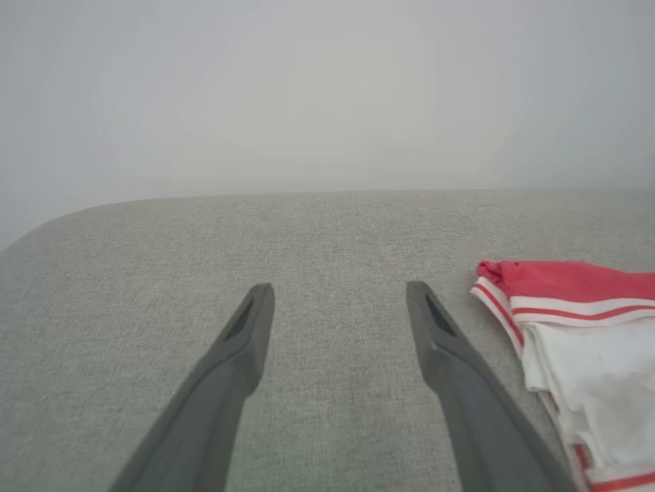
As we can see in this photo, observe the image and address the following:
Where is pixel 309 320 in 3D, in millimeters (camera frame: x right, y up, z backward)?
(-11, -47, -215)

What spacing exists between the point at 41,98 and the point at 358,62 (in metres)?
0.479

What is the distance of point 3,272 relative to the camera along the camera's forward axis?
0.295 meters

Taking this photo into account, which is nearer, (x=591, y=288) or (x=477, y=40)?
(x=591, y=288)

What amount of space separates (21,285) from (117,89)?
35.0cm

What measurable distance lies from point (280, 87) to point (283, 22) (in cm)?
8.4

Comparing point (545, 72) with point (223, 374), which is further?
point (545, 72)

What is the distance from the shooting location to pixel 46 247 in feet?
1.049

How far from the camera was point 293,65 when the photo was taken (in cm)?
48.0

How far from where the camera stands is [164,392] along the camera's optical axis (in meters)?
0.185

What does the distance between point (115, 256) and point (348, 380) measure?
0.232m

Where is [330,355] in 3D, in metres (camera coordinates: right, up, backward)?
(0.002, -0.062, -0.193)

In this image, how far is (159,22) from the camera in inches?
17.55

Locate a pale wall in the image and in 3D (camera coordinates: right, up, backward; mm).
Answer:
[320,89], at (-11, 238, -499)

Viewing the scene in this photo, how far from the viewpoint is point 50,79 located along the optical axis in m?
0.486

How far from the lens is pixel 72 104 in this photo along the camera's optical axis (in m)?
0.507

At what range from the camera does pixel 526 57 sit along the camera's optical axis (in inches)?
18.73

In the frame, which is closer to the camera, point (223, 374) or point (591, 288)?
point (223, 374)
